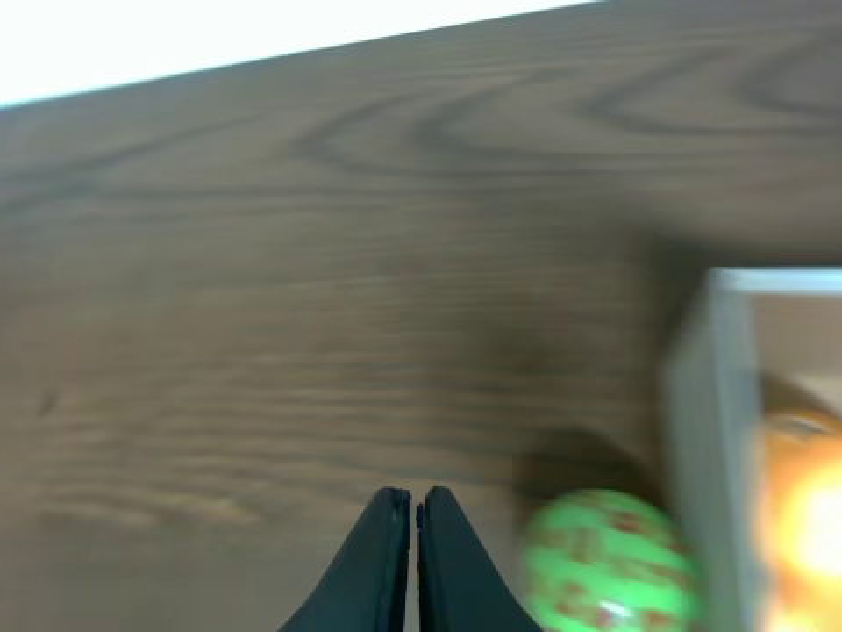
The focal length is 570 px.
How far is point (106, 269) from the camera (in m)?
0.40
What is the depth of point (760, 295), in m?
0.21
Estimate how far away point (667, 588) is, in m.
0.20
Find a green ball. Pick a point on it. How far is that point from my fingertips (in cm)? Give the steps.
Where the fingertips would meet: pixel (398, 518), depth ≈ 9.5 cm
Green ball: pixel (607, 564), depth ≈ 20.5 cm
Ahead = object depth − fingertip depth = 20.5 − 9.5 = 11.0 cm
Right of the fingertips ≈ 7.5 cm
Down from the fingertips ≈ 5.6 cm
Distance = √(ahead² + right² + down²) = √(11.0² + 7.5² + 5.6²) = 14.4 cm
